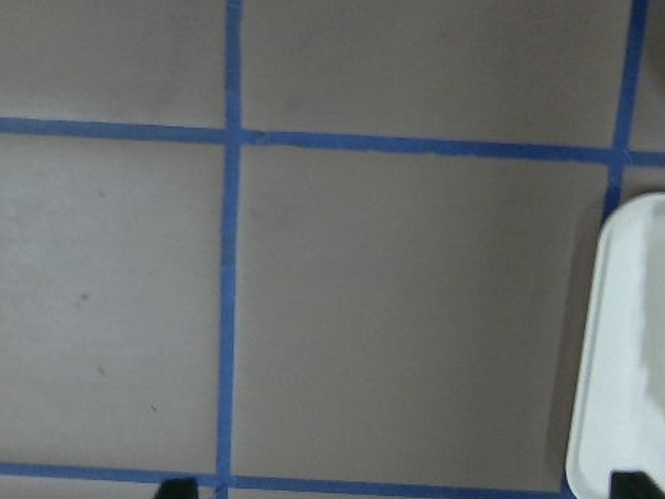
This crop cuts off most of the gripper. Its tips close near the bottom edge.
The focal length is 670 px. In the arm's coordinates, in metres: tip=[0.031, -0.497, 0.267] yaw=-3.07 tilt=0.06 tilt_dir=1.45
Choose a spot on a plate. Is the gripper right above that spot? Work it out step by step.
Plate: at (626, 428)
Spot straight below the gripper: (376, 272)
Offset right in the picture ≈ 0.166 m
Offset up in the picture ≈ -0.112 m
Picture right, in the arm's axes = (cos(yaw), sin(yaw)) = (cos(-3.07), sin(-3.07)) = (-0.997, -0.072)
Picture up, in the arm's axes = (-sin(yaw), cos(yaw)) = (0.072, -0.997)
Move = offset right × picture right + offset up × picture up = 0.166 × (-0.997, -0.072) + (-0.112) × (0.072, -0.997) = (-0.174, 0.100) m
New position = tip + move = (0.031, -0.497) + (-0.174, 0.100) = (-0.143, -0.397) m
Length of the move = √((-0.174)² + 0.100²) = 0.201 m
Lined up (within 0.02 m)? 0.201 ≥ 0.02, so no
